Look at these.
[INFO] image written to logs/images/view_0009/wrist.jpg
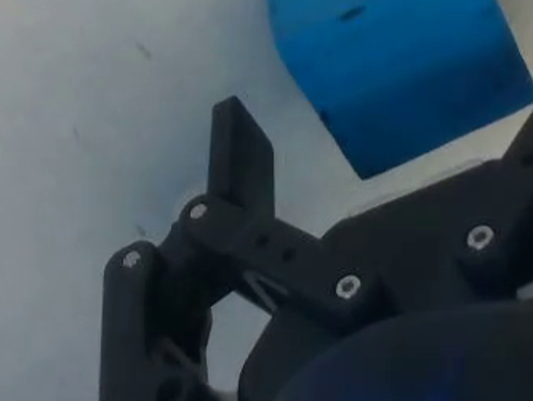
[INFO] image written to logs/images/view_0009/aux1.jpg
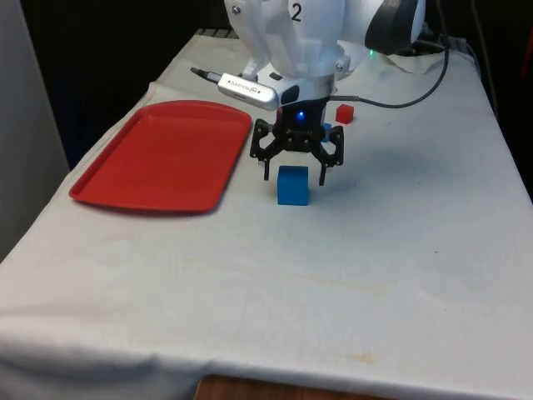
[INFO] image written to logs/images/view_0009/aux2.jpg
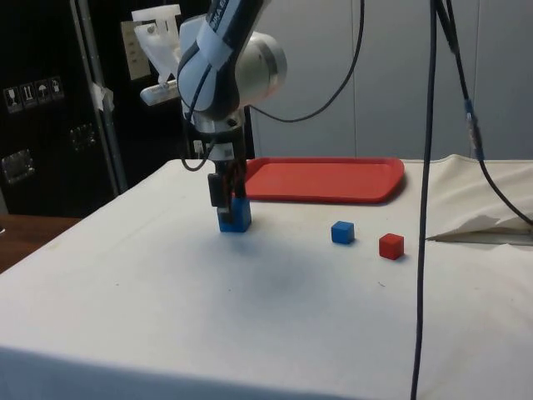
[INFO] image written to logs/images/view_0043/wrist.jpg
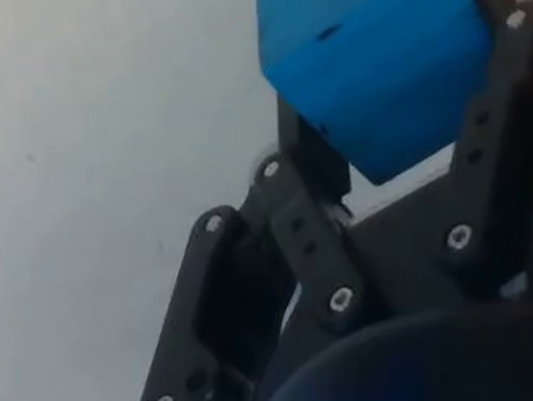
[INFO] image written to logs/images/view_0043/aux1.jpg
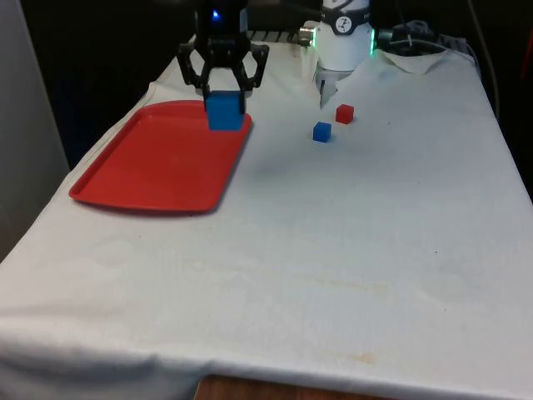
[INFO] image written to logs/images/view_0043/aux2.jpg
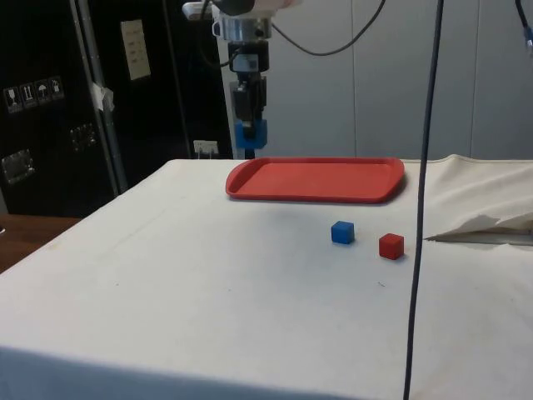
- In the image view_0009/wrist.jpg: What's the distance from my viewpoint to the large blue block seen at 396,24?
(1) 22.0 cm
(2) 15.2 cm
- (1) 22.0 cm
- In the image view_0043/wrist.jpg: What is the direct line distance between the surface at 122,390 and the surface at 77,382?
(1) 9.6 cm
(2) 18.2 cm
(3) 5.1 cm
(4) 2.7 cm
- (4) 2.7 cm
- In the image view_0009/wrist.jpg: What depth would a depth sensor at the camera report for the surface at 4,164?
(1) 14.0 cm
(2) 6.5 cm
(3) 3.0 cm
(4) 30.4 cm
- (4) 30.4 cm
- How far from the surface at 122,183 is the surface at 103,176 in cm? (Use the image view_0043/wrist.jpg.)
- 1.0 cm
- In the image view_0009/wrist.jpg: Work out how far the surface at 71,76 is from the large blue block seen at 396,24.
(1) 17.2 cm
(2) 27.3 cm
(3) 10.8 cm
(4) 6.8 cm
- (3) 10.8 cm
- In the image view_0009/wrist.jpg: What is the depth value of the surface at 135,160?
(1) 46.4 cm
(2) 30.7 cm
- (2) 30.7 cm
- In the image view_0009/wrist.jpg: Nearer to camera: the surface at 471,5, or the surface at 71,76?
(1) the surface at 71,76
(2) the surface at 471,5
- (2) the surface at 471,5
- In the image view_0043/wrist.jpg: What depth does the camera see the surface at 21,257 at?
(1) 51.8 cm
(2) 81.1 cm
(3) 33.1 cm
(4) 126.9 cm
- (1) 51.8 cm
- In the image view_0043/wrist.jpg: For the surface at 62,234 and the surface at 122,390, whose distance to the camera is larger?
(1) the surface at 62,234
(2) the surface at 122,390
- (2) the surface at 122,390
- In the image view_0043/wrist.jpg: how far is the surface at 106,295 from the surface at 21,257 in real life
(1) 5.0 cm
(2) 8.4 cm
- (1) 5.0 cm
